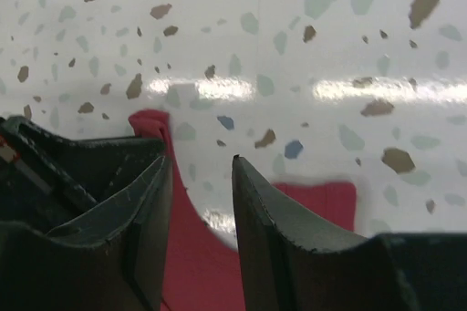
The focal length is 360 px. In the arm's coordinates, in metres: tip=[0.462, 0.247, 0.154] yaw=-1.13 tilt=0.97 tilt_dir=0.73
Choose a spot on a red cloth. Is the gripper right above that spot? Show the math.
Red cloth: pixel (202, 304)
Going straight down, the gripper lands at: (273, 151)
Gap right in the picture ~ -0.058 m
Gap up in the picture ~ -0.126 m
Picture right, in the arm's axes = (cos(yaw), sin(yaw)) = (cos(-1.13), sin(-1.13)) = (0.427, -0.904)
Picture up, in the arm's axes = (-sin(yaw), cos(yaw)) = (0.904, 0.427)
Move = gap right * picture right + gap up * picture up = -0.058 * (0.427, -0.904) + (-0.126) * (0.904, 0.427) = (-0.139, -0.001) m
Target = tip + move = (0.462, 0.247) + (-0.139, -0.001) = (0.323, 0.246) m
Length of the move = sqrt((-0.139)**2 + (-0.001)**2) = 0.139 m
Lined up (within 0.02 m)? 0.139 >= 0.02, so no
